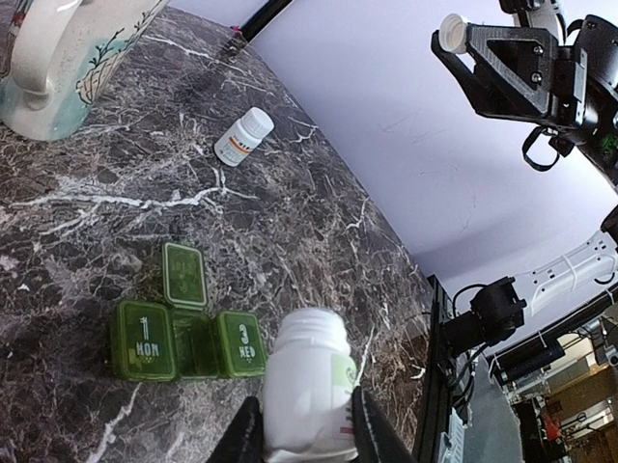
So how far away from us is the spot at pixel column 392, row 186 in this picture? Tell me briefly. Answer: 0.696 meters from the camera.
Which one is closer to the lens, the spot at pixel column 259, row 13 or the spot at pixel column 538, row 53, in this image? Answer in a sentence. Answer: The spot at pixel column 538, row 53 sits closer.
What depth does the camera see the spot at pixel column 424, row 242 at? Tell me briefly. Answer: 0.703 meters.
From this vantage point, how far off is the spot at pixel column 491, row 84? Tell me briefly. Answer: About 0.204 meters from the camera.
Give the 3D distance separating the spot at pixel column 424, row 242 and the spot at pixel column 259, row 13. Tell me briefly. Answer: About 0.654 meters apart.
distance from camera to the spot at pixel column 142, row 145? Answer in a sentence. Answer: The spot at pixel column 142, row 145 sits about 0.244 meters away.
